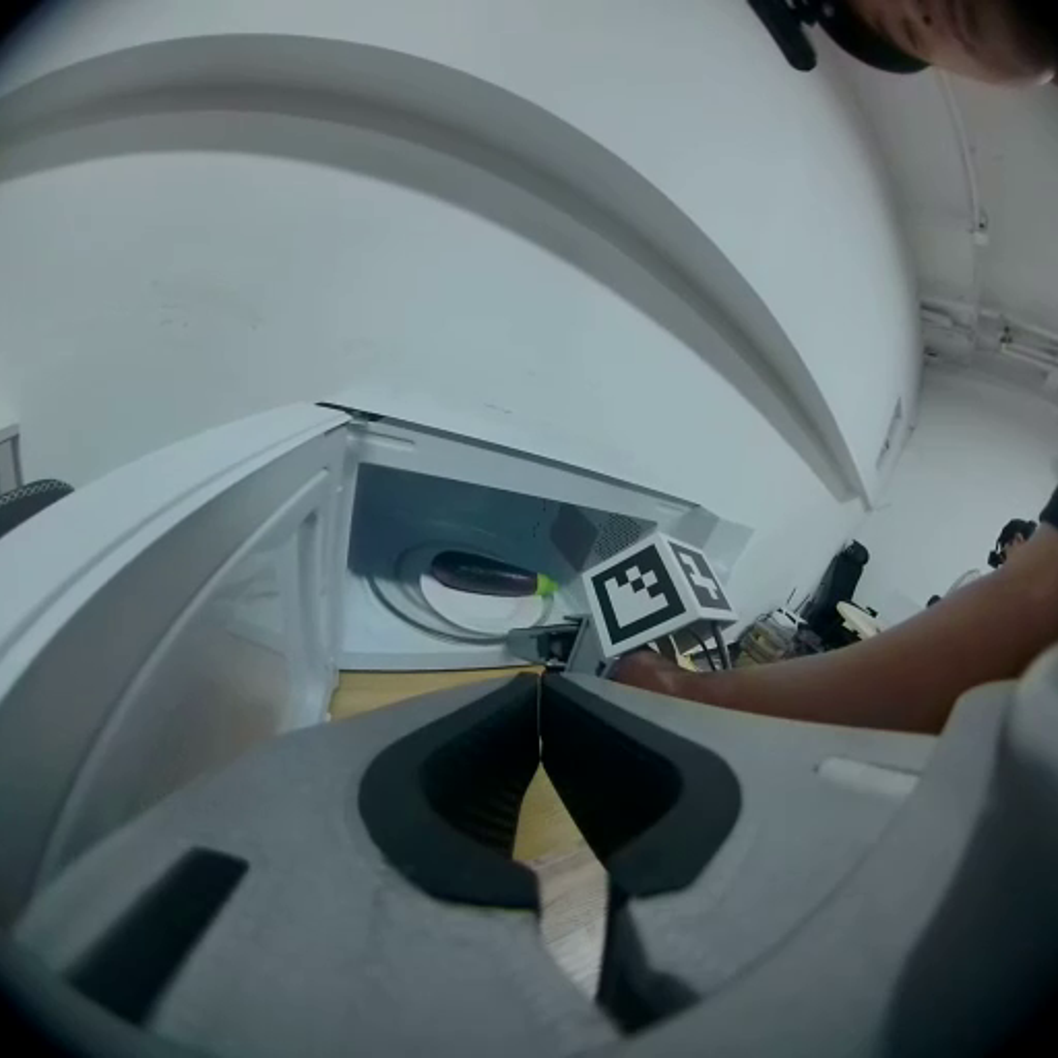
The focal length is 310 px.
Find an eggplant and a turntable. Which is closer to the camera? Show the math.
Eggplant: pixel (480, 571), depth: about 39.5 cm
Turntable: pixel (418, 604), depth: about 34.0 cm
Compare the depths: 34.0 < 39.5
Closer to the camera: turntable
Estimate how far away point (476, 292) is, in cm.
50.2
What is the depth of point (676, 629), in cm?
16.7
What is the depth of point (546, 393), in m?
0.651
